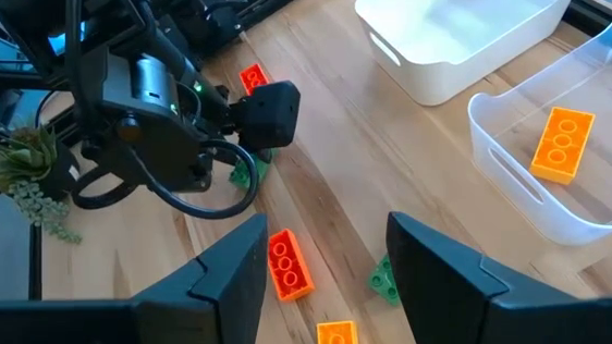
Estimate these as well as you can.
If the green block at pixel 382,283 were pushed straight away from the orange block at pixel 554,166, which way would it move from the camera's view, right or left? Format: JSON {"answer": "left"}
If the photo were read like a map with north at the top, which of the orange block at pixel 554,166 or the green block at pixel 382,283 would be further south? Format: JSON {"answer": "the green block"}
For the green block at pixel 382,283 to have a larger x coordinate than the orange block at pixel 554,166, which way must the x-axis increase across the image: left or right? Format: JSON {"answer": "left"}
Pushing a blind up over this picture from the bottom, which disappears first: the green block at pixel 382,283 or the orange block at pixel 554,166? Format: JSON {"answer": "the green block"}
